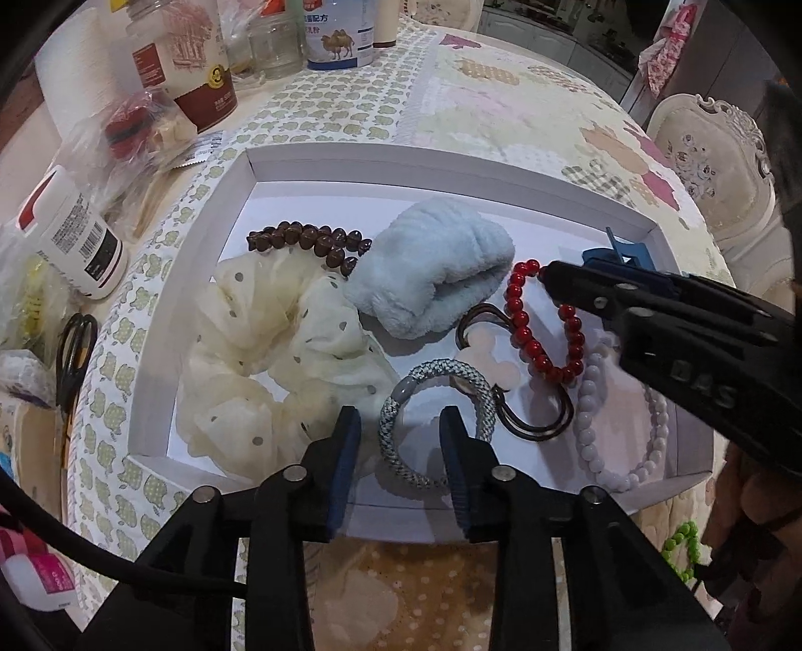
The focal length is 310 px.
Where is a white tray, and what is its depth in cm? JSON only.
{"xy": [349, 186], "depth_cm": 19.6}
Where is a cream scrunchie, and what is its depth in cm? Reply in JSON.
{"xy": [276, 313], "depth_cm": 12.5}
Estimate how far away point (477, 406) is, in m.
0.143
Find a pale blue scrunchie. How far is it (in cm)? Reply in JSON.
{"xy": [441, 258], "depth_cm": 12.3}
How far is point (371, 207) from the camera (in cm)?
18.9
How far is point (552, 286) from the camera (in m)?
0.132
